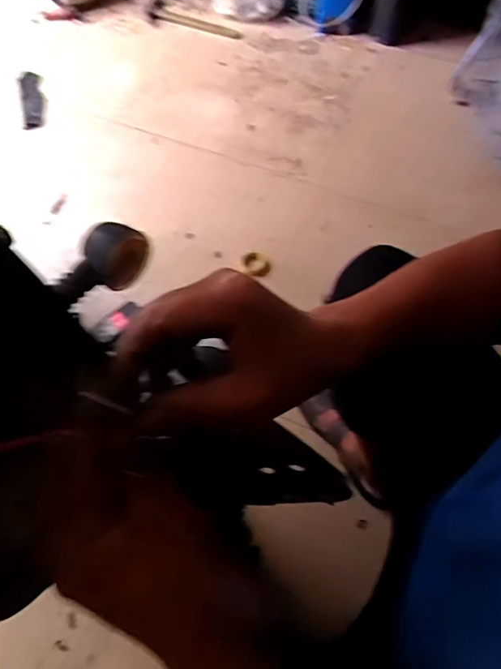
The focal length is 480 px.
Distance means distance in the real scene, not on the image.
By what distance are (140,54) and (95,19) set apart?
0.230 meters

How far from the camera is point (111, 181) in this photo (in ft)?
3.966

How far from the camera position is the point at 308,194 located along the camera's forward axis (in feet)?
4.020

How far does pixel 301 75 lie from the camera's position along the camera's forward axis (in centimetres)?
144.3

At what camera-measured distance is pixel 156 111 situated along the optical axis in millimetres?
1364

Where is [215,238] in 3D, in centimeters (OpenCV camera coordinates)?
(-8.4, -22.9, 115.7)

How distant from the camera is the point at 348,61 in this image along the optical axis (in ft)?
4.834

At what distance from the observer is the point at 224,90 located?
1395 millimetres

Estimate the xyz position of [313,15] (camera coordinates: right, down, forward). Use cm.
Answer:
(20.2, -102.8, 155.8)

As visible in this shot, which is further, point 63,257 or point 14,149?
point 14,149

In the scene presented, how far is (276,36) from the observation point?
1502 millimetres

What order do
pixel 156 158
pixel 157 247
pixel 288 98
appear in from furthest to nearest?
pixel 288 98, pixel 156 158, pixel 157 247

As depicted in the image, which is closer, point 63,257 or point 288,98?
point 63,257

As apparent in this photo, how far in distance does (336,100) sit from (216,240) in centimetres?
63.2

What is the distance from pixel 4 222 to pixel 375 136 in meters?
1.079

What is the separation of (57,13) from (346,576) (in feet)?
5.776

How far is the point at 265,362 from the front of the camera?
10.58 inches

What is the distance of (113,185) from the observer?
1.205 m

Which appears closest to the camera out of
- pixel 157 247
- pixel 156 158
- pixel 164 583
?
pixel 164 583

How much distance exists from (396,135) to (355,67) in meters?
0.237

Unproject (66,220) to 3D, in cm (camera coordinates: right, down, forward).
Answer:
(-45.0, -28.1, 118.8)

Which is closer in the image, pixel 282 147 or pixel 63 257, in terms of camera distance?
pixel 63 257

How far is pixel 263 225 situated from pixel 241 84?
538mm
